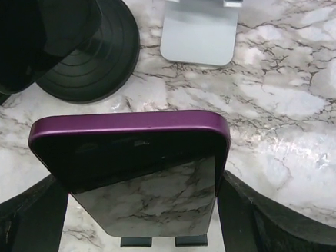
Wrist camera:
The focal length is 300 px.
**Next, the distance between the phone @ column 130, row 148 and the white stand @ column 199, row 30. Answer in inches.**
7.9 inches

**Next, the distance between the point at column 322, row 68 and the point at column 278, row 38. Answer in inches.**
1.9 inches

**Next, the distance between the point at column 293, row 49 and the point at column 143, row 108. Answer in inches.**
5.8 inches

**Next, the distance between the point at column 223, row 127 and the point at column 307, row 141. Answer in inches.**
7.8 inches

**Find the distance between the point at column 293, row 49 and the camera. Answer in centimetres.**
28.0 centimetres

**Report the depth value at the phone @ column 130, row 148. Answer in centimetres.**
10.9 centimetres

